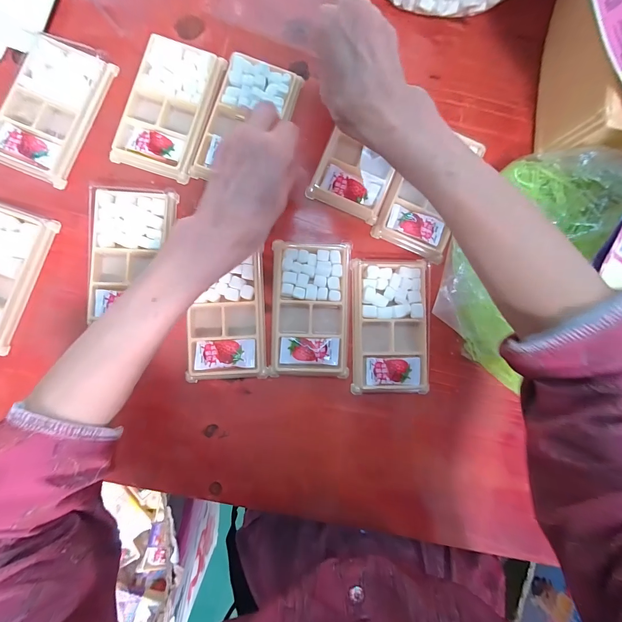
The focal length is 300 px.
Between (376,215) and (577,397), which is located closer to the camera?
(577,397)

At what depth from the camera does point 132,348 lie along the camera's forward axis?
19.4cm

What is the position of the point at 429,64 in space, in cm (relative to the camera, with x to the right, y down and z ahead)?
(12.9, -26.9, 32.6)

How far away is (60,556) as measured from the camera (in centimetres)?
17.4

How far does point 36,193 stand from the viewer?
0.300m

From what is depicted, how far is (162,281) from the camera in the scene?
0.202 meters

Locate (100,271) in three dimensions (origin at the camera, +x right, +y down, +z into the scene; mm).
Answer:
(-207, -39, 293)

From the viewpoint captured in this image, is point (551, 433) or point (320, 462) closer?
point (551, 433)

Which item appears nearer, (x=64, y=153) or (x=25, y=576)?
(x=25, y=576)

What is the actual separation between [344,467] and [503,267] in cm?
23.2

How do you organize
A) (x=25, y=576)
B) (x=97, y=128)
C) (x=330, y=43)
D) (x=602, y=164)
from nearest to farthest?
(x=25, y=576)
(x=330, y=43)
(x=602, y=164)
(x=97, y=128)

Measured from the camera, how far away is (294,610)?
22.2 centimetres

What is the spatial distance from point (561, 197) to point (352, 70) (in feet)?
0.817

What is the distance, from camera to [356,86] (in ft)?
0.687

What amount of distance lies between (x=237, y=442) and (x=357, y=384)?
0.134 metres

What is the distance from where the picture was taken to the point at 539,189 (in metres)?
0.306

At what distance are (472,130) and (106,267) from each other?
1.363 feet

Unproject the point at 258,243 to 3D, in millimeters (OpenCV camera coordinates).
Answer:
(-40, -51, 227)

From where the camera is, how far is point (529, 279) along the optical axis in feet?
0.577

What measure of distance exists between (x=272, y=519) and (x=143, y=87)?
505 millimetres

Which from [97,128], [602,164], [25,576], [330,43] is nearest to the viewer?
[25,576]

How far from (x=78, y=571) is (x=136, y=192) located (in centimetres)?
29.7

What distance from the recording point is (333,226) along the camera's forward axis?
1.037ft
